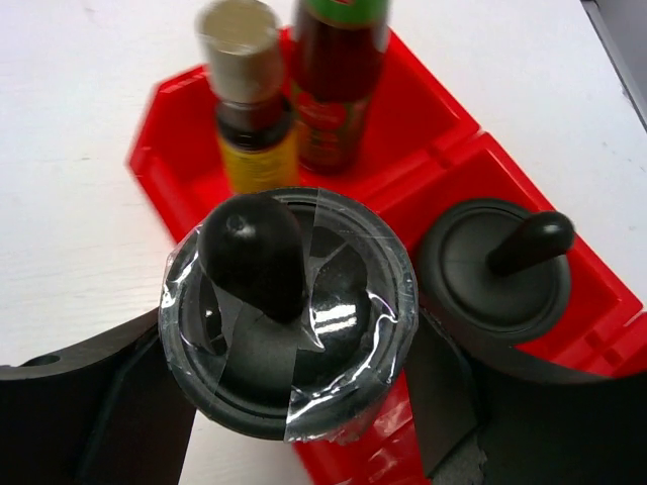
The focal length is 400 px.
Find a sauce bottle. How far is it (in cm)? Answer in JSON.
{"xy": [340, 35], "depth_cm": 17.6}
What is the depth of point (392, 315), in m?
0.094
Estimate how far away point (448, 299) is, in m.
0.149
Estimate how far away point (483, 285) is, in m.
0.150
